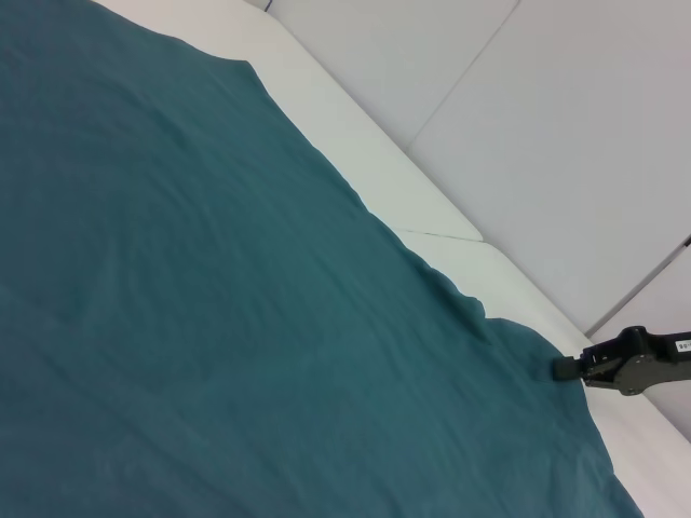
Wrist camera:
- Let me know the depth of the point at column 486, row 173. Roughly is fine. Reply in plain English.
- From where the picture was taken, the point at column 486, row 173 is about 912 mm away.
- From this vantage point, how far off is the point at column 58, row 343? Roughly is fine. Reply in plain English.
- The point at column 58, row 343 has a depth from the camera of 294 mm.
- Give me the depth of the shirt located at column 217, row 325. Roughly is fine. Reply in plain English.
- Looking through the camera, the shirt located at column 217, row 325 is about 376 mm away.
- Tell me if the point at column 145, row 351 is farther away than the point at column 217, row 309.
- No.
